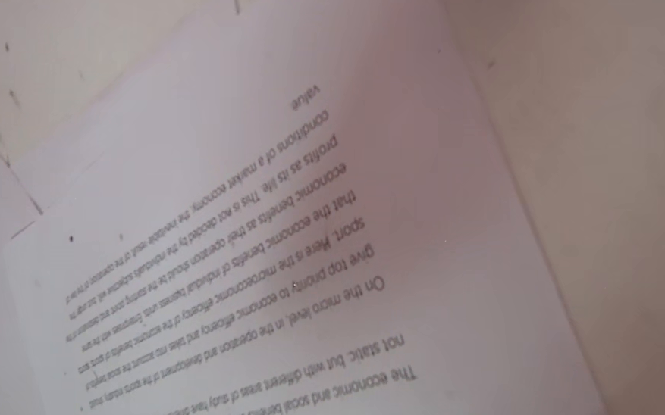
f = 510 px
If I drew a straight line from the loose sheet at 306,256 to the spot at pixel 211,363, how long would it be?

About 1.9 inches.

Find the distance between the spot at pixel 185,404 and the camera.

About 6.2 inches.

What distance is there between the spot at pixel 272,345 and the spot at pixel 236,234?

About 1.2 inches.

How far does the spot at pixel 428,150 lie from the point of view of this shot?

About 4.1 inches.

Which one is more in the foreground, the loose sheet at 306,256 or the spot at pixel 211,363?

The loose sheet at 306,256.

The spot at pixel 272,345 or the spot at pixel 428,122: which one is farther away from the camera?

The spot at pixel 272,345.

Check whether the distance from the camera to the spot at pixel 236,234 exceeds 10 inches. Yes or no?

No.

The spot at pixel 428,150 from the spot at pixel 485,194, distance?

About 0.6 inches.

